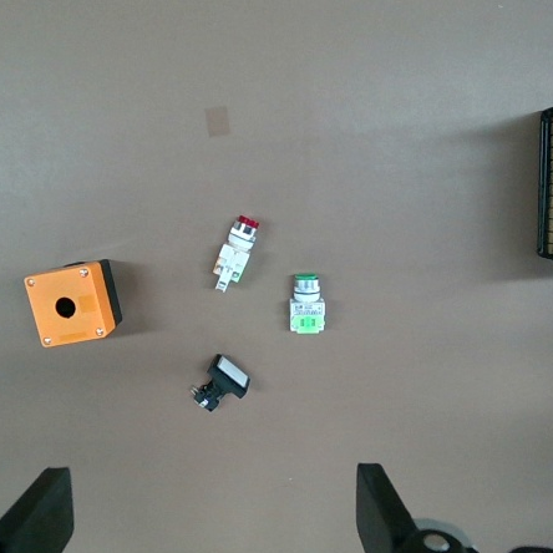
From the camera, how far is the orange box near x=74, y=300? Use a full sentence.
Answer: The orange box near x=74, y=300 sits 49.9 centimetres from the camera.
how wide the orange box near x=74, y=300 is? Use a full sentence.
Answer: To grasp the orange box near x=74, y=300, the gripper must open about 8.8 centimetres.
